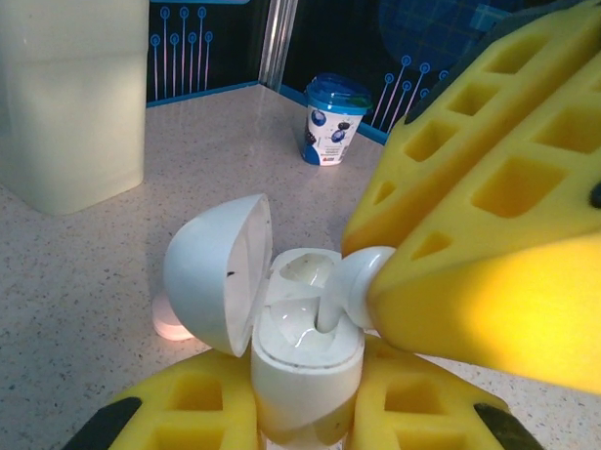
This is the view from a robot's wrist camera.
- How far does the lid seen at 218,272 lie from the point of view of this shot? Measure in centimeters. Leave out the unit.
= 6
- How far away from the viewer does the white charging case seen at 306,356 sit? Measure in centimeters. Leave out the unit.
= 6
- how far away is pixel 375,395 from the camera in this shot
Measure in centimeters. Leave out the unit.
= 6
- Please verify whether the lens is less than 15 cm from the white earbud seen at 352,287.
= yes
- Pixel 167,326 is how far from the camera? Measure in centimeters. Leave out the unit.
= 28
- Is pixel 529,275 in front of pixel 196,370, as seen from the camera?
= yes
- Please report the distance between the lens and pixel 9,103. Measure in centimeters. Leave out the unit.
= 30
